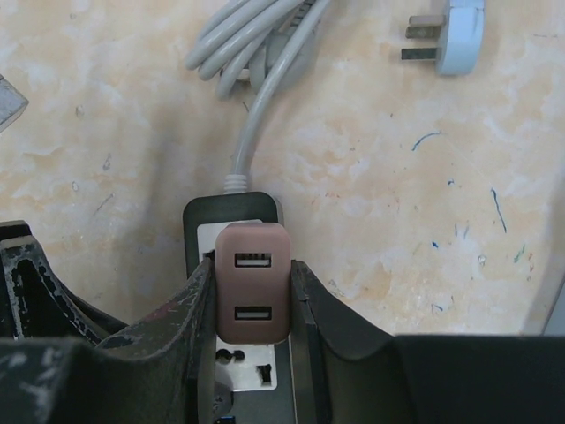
> The white plug seen at (x=447, y=36): how much farther than the brown two-port USB charger plug seen at (x=253, y=305)?
6.4 cm
> depth from camera for the spot at (x=113, y=207)
22.7 cm
> Looking at this photo, what's the depth of the spot at (x=165, y=306)?
9.5 cm
> Is the spot at (x=457, y=31) or is the spot at (x=129, y=351) the farther one from the camera?
The spot at (x=457, y=31)
